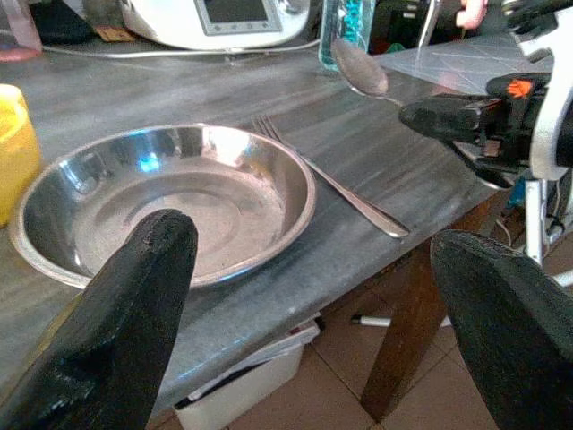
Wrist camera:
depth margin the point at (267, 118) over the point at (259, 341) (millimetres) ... 191
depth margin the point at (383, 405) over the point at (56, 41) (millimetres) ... 226
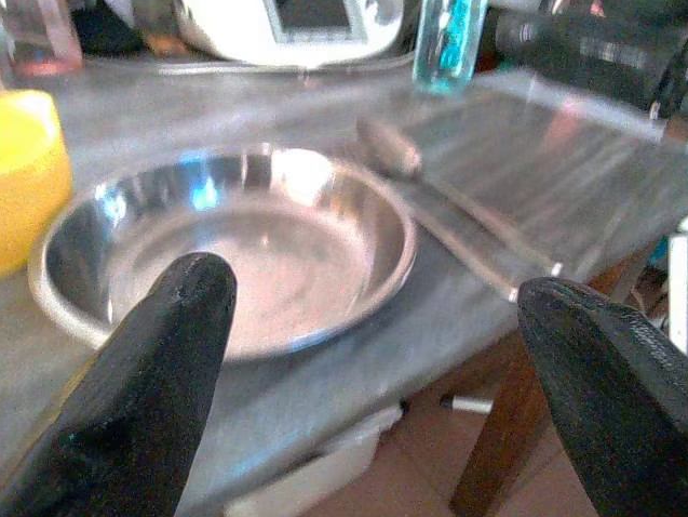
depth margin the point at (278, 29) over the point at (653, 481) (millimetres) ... 435
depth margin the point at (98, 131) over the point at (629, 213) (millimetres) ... 59
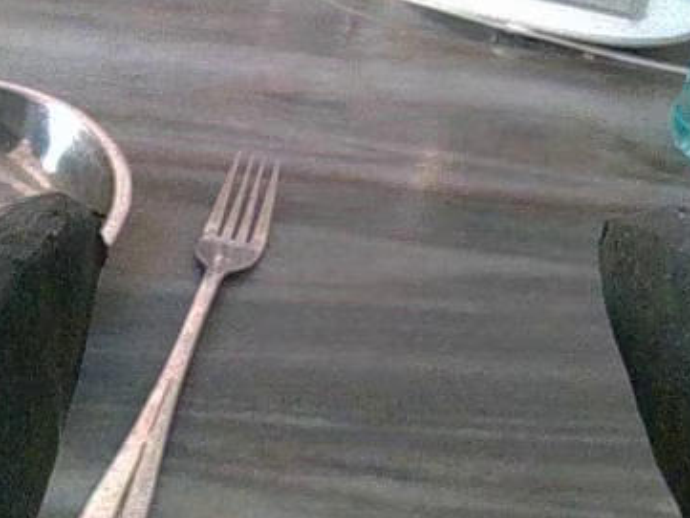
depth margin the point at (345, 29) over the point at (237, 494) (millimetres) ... 271
